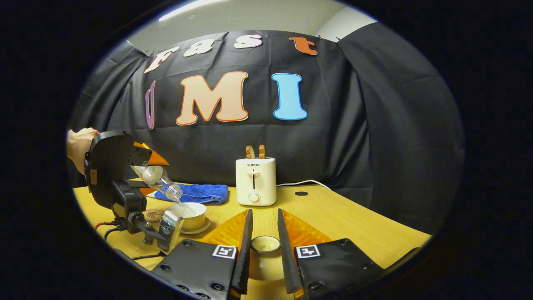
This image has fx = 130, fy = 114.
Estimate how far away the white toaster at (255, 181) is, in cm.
39.6
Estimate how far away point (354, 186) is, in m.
0.580
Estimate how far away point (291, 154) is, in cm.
60.3
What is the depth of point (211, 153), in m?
0.594
